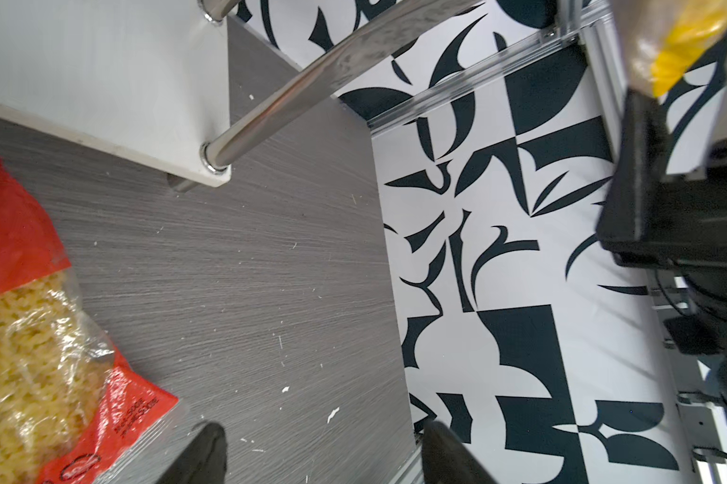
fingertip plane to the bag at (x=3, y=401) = 7 cm
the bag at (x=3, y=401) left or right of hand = left
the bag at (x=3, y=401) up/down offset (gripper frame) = 6 cm down
